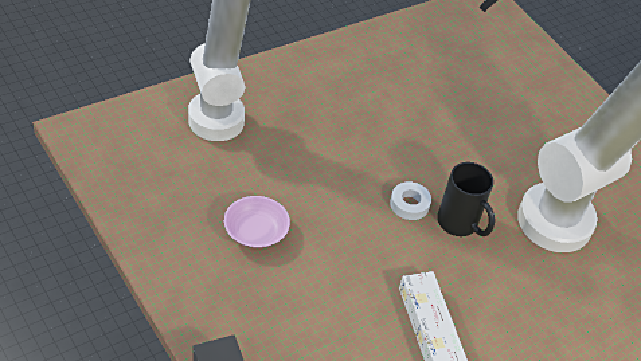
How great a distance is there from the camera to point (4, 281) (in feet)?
7.041

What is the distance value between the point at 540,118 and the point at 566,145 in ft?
1.100

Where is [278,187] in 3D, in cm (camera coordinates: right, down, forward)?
(-6.5, 1.1, 148.1)

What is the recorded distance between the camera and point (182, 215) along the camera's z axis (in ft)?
4.675

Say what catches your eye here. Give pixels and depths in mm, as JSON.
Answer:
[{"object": "mug", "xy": [464, 205], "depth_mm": 1396}, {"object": "box", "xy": [438, 342], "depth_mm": 1279}]

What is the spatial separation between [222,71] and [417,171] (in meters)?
0.357

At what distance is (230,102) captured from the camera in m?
1.477

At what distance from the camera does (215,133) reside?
59.52 inches

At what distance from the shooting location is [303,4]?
289.3 cm

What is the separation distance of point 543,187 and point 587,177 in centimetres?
17.9

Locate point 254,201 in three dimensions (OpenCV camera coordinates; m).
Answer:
(-0.100, 0.033, 1.433)

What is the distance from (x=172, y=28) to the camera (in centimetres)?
275.4

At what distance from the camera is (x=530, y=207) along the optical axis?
57.53 inches

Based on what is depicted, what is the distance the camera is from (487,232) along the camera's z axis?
4.603ft
